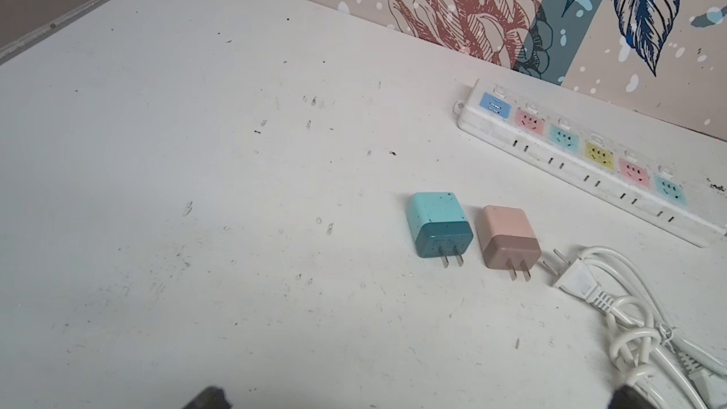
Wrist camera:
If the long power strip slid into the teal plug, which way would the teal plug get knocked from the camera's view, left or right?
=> left
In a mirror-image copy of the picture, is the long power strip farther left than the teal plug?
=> yes
